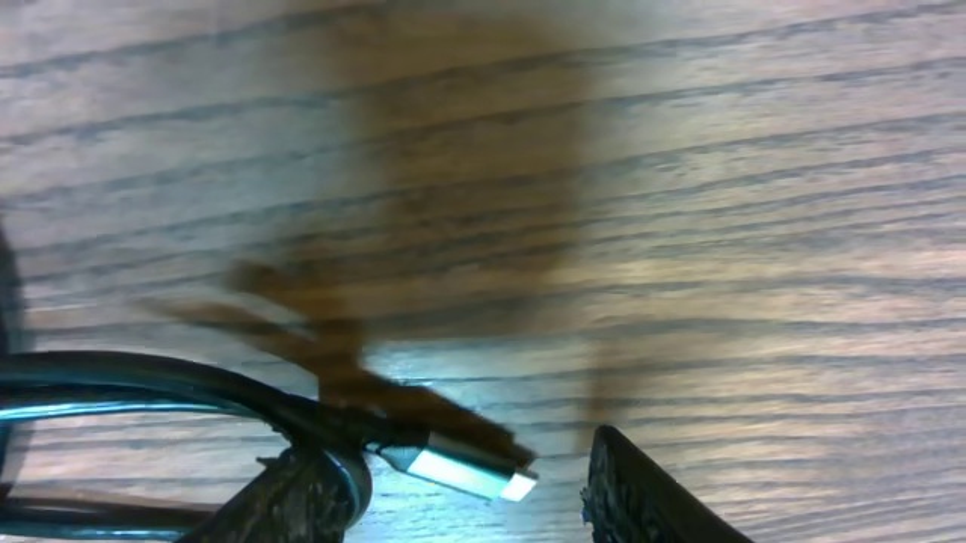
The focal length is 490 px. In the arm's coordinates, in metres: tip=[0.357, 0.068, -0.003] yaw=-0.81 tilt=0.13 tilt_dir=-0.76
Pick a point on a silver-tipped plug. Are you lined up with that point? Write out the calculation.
Silver-tipped plug: at (464, 466)
Going straight down, the gripper lands at: (477, 443)
Offset right in the image ≈ -0.003 m
Offset up in the image ≈ -0.004 m
Image right, in the arm's axes = (cos(yaw), sin(yaw)) = (cos(-0.81), sin(-0.81)) = (0.689, -0.724)
Image up, in the arm's axes = (-sin(yaw), cos(yaw)) = (0.724, 0.689)
Move = offset right × image right + offset up × image up = -0.003 × (0.689, -0.724) + (-0.004) × (0.724, 0.689) = (-0.005, -0.001) m
Goal = tip + move = (0.357, 0.068) + (-0.005, -0.001) = (0.352, 0.067) m
Length of the move = √((-0.005)² + (-0.001)²) = 0.005 m
Lined up (within 0.02 m)? 0.005 < 0.02, so yes
